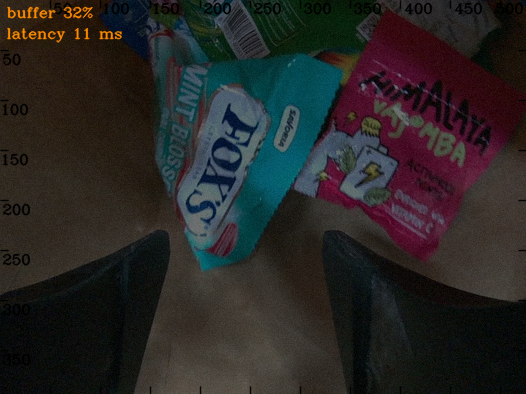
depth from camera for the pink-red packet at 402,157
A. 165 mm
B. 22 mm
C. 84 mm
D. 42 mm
A. 165 mm
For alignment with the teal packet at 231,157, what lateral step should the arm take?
left: 8 mm
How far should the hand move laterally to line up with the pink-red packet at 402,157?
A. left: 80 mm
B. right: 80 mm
B. right: 80 mm
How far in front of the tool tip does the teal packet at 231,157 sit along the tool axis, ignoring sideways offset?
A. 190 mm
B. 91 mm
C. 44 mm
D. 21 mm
C. 44 mm
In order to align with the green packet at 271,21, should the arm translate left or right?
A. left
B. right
B. right
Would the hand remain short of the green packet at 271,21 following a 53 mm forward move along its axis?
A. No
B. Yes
B. Yes
